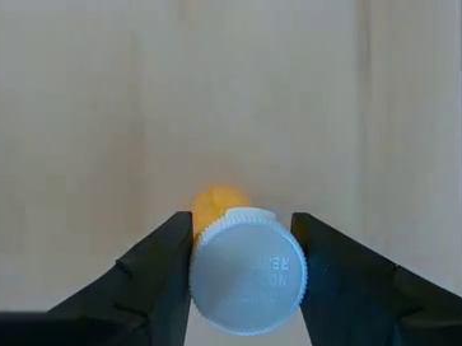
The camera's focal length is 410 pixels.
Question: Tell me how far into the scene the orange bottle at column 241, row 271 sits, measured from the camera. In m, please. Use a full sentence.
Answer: The distance between the camera and the orange bottle at column 241, row 271 comes out to 0.086m.

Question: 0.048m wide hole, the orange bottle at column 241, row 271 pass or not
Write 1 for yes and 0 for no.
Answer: 1

